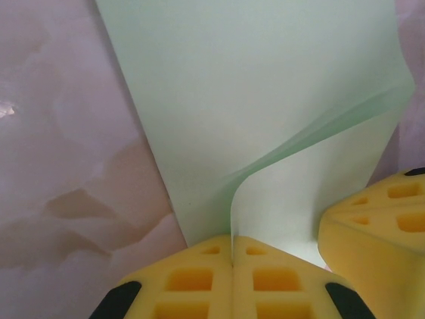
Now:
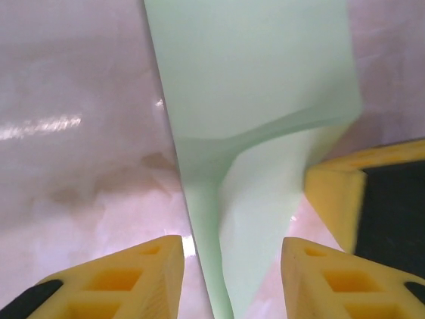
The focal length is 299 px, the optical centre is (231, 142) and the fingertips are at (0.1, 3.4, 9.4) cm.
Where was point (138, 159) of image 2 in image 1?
[42, 204]
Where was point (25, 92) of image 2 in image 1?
out of view
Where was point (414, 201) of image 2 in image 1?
out of view
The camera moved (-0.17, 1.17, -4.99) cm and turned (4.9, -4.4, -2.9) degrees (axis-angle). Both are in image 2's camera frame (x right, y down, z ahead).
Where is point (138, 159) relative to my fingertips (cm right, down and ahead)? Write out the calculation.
Same point in image 1: (42, 204)
Lens distortion: small
Without the rotation = (42, 204) rotated by (-4.9, 4.4, 2.9) degrees = (66, 219)
Disparity in x = 66 - 138 = -72 px
Pixels from centre = 66 - 231 = -165 px
Depth = (focal length × move right - pixels from centre × move ahead) / disparity = (299 × (-0.17) - (-165) × (-4.99)) / (-72) = (-50.83 - 823.35) / (-72) = -874.18 / (-72) = 12.1 cm
Right of the camera = (x - centre x) × depth / focal length = (138 - 231) × 12.1 / 299 = -3.8 cm
Down from the camera = (y - centre y) × depth / focal length = (159 - 142) × 12.1 / 299 = 0.7 cm
Offset = (right, down, depth) - fingertips = (-3.8, 0.7, 12.1) - (0.1, 3.4, 9.4) = (-3.9, -2.7, 2.7) cm
Between the fingers? no
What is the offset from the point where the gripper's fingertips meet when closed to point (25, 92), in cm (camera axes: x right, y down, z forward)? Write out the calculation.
Same point in image 1: out of view, so can't triangulate
Estimated depth ≈ 10.3 cm
Right of the camera = (x - centre x) × depth / focal length = (25 - 231) × 10.3 / 299 = -7.1 cm
Down from the camera = (y - centre y) × depth / focal length = (92 - 142) × 10.3 / 299 = -1.7 cm
Offset = (right, down, depth) - fingertips = (-7.1, -1.7, 10.3) - (0.1, 3.4, 9.4) = (-7.2, -5.1, 0.9) cm
Between the fingers? no
